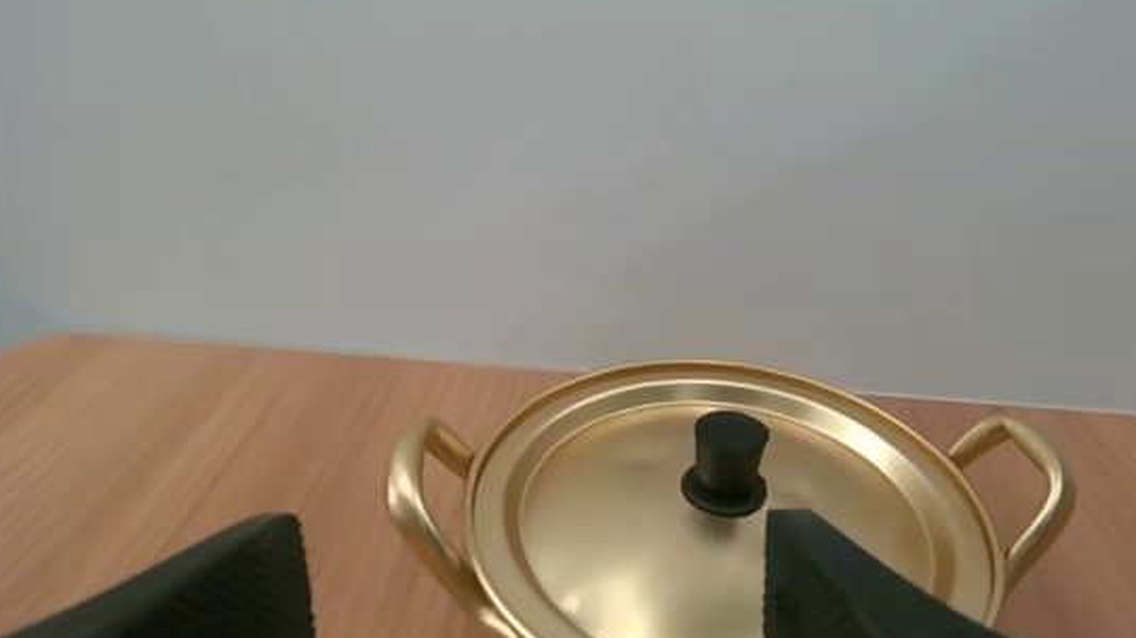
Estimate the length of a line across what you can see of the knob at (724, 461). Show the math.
True size ≈ 3.2 cm
Edges: (722, 517), (726, 411)
Size in the image = sqrt((726 - 722)^2 + (517 - 411)^2) = 106 px
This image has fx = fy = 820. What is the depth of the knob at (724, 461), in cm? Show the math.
Depth = focal length * true size / size in the image = 820 * 3.2 / 106 = 24.8 cm
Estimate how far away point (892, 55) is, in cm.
36.5
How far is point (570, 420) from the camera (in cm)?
29.3
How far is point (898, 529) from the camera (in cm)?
25.3
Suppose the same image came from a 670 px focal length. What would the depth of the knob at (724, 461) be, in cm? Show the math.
Depth = focal length * true size / size in the image = 670 * 3.2 / 106 = 20.2 cm
